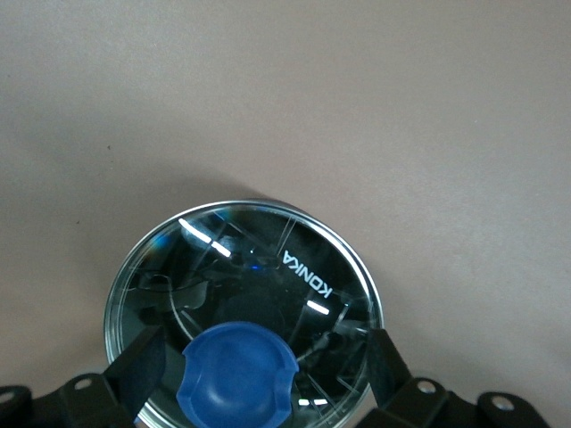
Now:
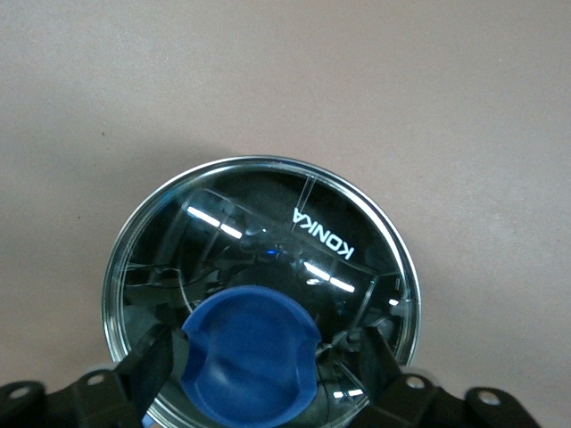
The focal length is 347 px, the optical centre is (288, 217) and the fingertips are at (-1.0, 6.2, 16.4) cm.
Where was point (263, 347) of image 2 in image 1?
[248, 373]
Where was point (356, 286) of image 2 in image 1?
[331, 309]
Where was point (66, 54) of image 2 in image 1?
[80, 68]
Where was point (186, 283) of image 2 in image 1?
[174, 288]
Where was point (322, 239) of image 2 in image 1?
[306, 279]
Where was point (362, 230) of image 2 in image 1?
[341, 271]
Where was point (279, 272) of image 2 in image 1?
[262, 290]
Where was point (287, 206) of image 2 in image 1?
[276, 231]
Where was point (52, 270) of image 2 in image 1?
[48, 269]
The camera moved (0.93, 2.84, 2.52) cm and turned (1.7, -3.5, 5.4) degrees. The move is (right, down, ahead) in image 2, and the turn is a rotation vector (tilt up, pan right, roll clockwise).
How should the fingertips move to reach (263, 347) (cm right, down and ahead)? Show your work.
Match in image 1: (248, 373)
Lens distortion: small
Corrected for the turn = (248, 373) rotated by (-1.7, 3.5, -5.4) degrees = (284, 387)
Shift in y = 387 - 347 = 40 px
Pixels from centre = 387 - 217 = 170 px
Depth = (focal length * move down - pixels from centre * move ahead) / shift = (347 * 2.84 - 170 * 2.52) / 40 = (985.48 - 428.4) / 40 = 557.08 / 40 = 13.9 cm
Right of the camera = (x - centre x) * depth / focal length = (263 - 288) * 13.9 / 347 = -1.0 cm
Down from the camera = (y - centre y) * depth / focal length = (347 - 217) * 13.9 / 347 = 5.2 cm
Offset = (right, down, depth) - fingertips = (-1.0, 5.2, 13.9) - (-1.0, 6.2, 16.4) = (0.0, -1.0, -2.5) cm
Would the fingertips close on that exact spot? maybe
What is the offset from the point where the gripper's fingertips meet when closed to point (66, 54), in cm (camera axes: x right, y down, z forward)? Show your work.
Match in image 1: (80, 68)
Lens distortion: small
Corrected for the turn = (80, 68) rotated by (-1.7, 3.5, -5.4) degrees = (98, 103)
Shift in y = 103 - 54 = 49 px
Pixels from centre = 103 - 217 = -114 px
Depth = (focal length * move down - pixels from centre * move ahead) / shift = (347 * 2.84 - (-114) * 2.52) / 49 = (985.48 - (-287.28)) / 49 = 1272.76 / 49 = 26.0 cm
Right of the camera ≈ -16.9 cm
Down from the camera ≈ -12.3 cm
Offset = (right, down, depth) - fingertips = (-16.9, -12.3, 26.0) - (-1.0, 6.2, 16.4) = (-15.9, -18.5, 9.6) cm
Would the fingertips close on that exact spot? no
